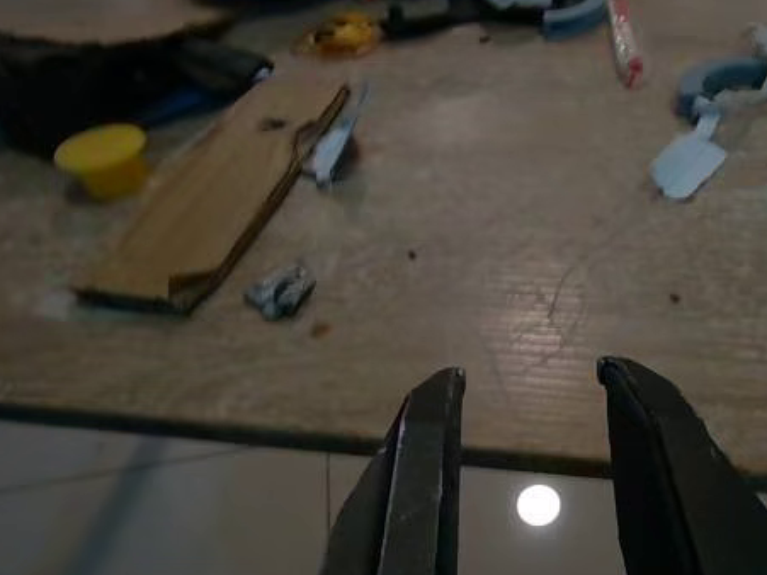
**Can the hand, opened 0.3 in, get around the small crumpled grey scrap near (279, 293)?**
No.

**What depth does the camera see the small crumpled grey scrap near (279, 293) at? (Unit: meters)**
0.200 m.

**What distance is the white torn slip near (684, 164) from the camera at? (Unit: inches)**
9.4 in.

